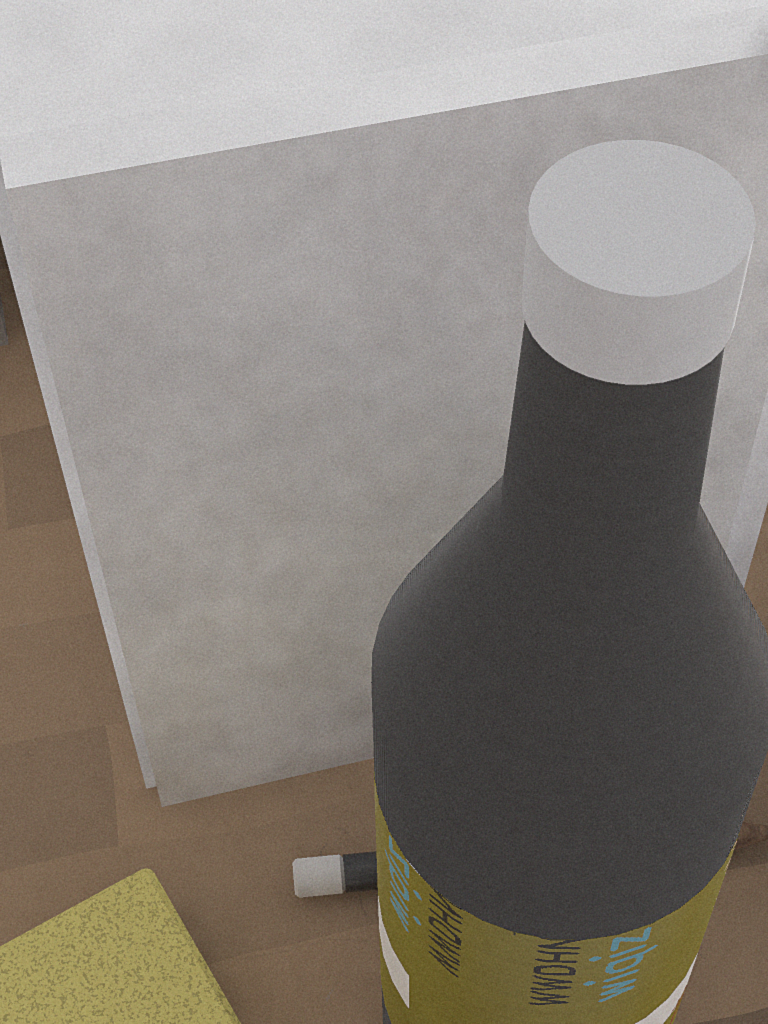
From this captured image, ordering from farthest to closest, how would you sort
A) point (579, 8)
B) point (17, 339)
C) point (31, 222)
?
point (17, 339) → point (579, 8) → point (31, 222)

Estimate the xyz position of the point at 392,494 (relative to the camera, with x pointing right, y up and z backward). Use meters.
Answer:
(0.002, 0.004, -0.413)

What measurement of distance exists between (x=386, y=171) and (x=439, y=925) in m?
0.150

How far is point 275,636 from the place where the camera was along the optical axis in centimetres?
44.9

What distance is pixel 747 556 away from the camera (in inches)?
19.44

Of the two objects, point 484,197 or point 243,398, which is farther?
point 243,398

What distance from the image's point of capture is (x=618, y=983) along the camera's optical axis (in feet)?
1.132

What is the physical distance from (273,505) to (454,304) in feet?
0.236

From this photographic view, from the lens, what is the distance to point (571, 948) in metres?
0.326

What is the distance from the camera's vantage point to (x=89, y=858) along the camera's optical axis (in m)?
0.497

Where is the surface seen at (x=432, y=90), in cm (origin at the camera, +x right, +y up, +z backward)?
(0.9, 8.1, -32.5)

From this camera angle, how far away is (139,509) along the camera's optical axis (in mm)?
393

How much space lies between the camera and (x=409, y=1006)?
394 millimetres

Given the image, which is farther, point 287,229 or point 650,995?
point 650,995

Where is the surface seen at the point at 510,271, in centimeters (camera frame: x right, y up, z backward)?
(2.7, 5.1, -36.1)

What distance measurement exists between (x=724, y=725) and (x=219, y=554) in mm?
160

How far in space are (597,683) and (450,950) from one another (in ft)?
0.313

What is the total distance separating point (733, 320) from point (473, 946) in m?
0.158

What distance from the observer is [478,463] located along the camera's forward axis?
1.351ft

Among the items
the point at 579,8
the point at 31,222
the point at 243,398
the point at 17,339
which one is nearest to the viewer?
the point at 31,222

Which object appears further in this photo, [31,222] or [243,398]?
[243,398]

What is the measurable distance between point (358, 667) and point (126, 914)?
0.301 feet

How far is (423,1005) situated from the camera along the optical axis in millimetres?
382
